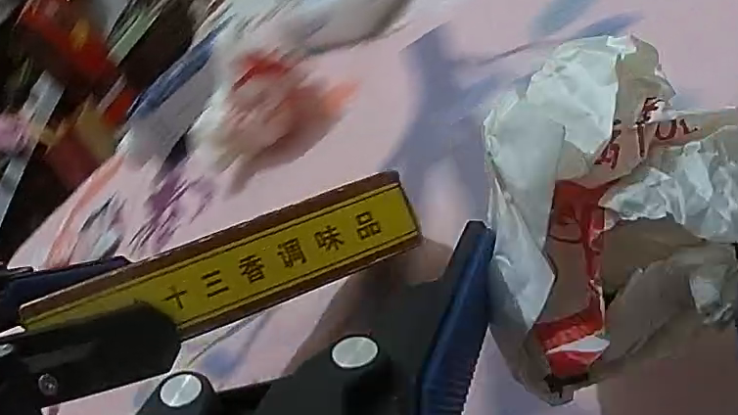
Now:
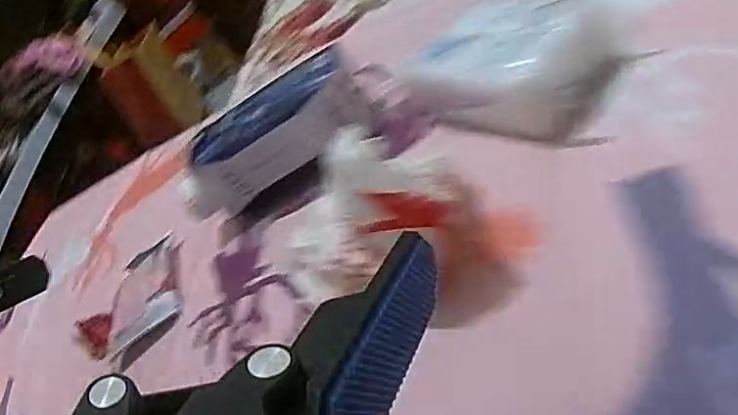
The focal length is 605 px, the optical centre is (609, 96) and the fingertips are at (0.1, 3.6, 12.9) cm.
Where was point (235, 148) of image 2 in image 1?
[161, 99]
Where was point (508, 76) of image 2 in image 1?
out of view
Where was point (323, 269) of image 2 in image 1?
[213, 136]
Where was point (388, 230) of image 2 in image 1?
[247, 80]
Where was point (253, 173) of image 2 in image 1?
[175, 120]
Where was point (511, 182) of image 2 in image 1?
[343, 67]
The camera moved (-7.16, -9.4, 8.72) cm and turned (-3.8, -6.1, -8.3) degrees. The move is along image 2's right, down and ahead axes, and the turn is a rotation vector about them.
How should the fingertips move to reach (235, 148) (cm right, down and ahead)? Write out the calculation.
Match in image 1: (161, 99)
Lens distortion: too large to triangulate
Depth ≈ 29.1 cm
Right of the camera ≈ -20.9 cm
Down from the camera ≈ 2.9 cm
From the fingertips = (right, down, depth) - fingertips = (-20.9, 2.9, 29.1) - (0.1, 3.6, 12.9) = (-21.0, -0.7, 16.2) cm
Between the fingers? no
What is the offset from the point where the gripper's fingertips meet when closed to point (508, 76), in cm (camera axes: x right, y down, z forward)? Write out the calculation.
Match in image 1: out of view, so can't triangulate
Depth ≈ 25.6 cm
Right of the camera = (x - centre x) * depth / focal length = (508 - 609) * 25.6 / 605 = -4.3 cm
Down from the camera = (y - centre y) * depth / focal length = (76 - 96) * 25.6 / 605 = -0.8 cm
From the fingertips = (right, down, depth) - fingertips = (-4.3, -0.8, 25.6) - (0.1, 3.6, 12.9) = (-4.4, -4.4, 12.7) cm
Between the fingers? no
